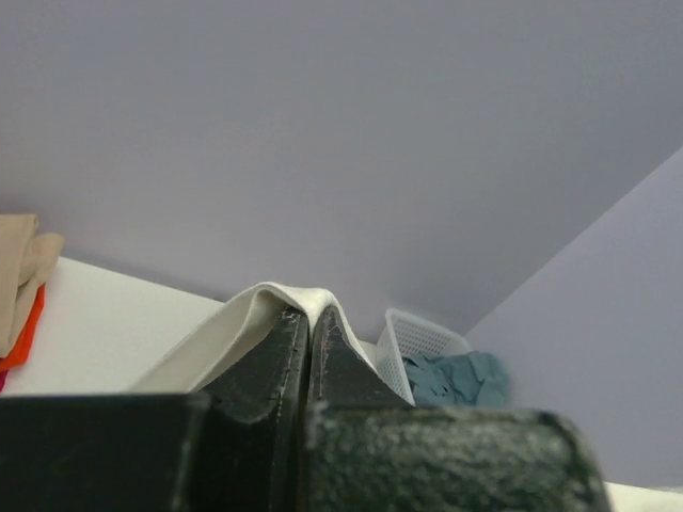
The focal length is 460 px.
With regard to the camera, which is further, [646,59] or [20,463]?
[646,59]

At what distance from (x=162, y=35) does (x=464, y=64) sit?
0.42 meters

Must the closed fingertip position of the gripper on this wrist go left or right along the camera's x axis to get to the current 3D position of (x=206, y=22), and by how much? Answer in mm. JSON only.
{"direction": "left", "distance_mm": 163}

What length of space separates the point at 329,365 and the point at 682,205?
92.6 centimetres

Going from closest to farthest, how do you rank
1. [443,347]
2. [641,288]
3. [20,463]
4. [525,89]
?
[20,463] → [525,89] → [641,288] → [443,347]

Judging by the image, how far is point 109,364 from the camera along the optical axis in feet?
2.19

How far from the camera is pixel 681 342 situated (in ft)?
2.43

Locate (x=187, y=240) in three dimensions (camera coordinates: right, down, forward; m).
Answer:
(-0.268, -0.027, 0.797)

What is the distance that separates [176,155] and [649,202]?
83.0 centimetres

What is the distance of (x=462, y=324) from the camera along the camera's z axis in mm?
1120

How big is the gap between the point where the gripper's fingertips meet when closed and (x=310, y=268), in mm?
749

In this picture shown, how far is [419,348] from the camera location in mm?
1092

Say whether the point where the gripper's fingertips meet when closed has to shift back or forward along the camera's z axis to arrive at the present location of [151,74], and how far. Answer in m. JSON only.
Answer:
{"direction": "forward", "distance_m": 0.460}

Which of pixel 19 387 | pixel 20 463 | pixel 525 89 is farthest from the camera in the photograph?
pixel 525 89

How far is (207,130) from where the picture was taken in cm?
67.4

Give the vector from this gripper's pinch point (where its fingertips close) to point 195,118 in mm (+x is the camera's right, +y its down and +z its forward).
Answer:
(-201, -216, 511)

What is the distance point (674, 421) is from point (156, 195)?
34.95 inches

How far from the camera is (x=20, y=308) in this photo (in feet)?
1.84

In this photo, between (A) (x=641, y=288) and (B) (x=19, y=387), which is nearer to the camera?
(B) (x=19, y=387)

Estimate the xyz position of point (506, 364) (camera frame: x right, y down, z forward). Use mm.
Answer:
(367, 241, 1030)

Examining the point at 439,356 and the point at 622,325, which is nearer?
the point at 622,325

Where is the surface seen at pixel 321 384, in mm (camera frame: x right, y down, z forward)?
(-4, 23, 83)

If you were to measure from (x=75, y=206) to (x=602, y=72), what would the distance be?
856 mm

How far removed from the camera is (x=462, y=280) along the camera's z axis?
1.00 m

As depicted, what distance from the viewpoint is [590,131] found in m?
0.80

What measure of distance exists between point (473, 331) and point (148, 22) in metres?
0.93

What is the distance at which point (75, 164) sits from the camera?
67.1 centimetres
